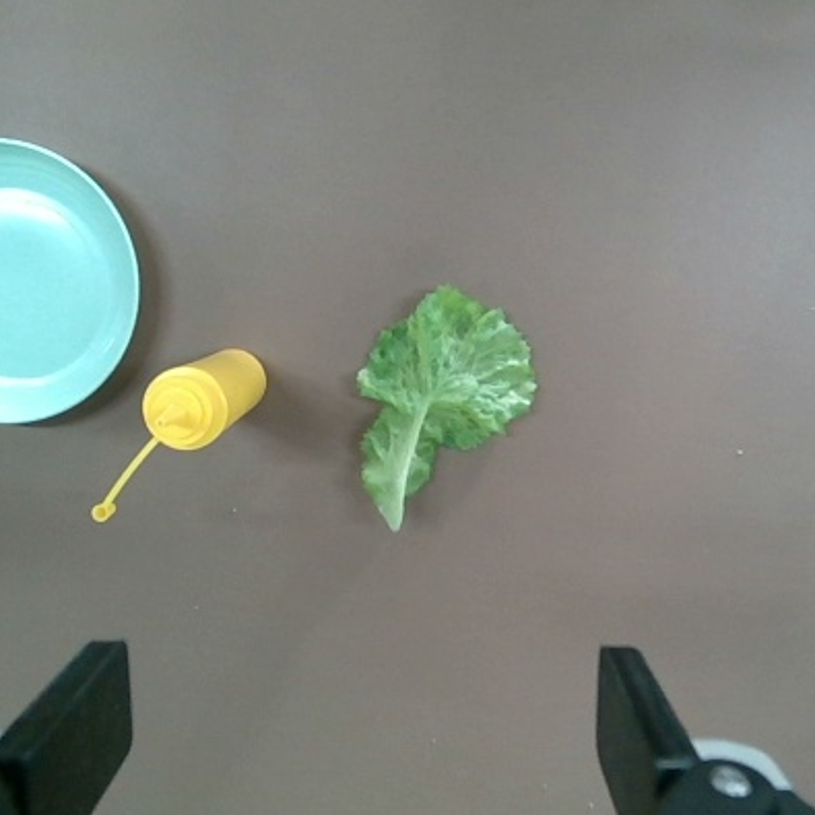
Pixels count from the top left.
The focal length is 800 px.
Sweeping a vertical line from the image's left edge toward its right, would it reach the yellow squeeze bottle at 203,397 before the lettuce leaf?
=> yes
From the camera's view, which side of the gripper, right or left, is opposite the side the yellow squeeze bottle at 203,397 is on?
=> right
